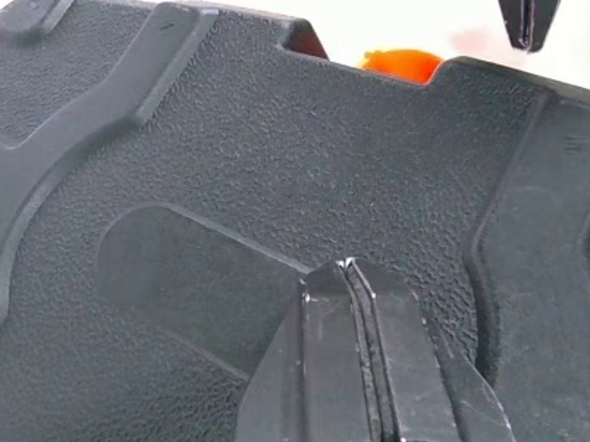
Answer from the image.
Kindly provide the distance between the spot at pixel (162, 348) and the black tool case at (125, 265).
~0.021 meters
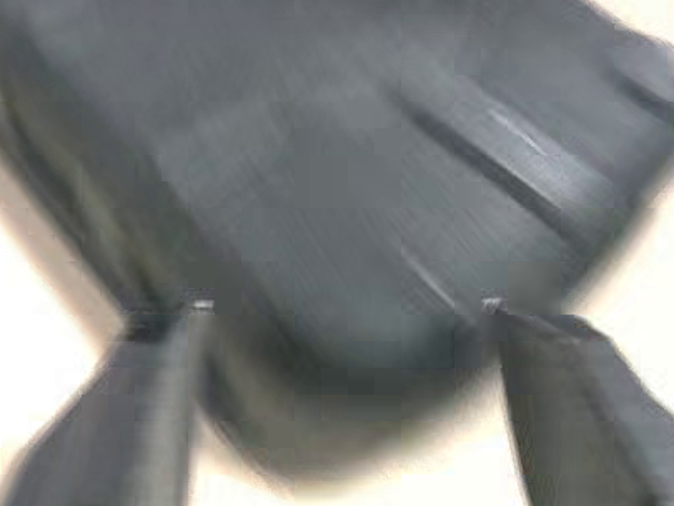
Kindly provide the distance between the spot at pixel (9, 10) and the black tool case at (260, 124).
~0.064 meters
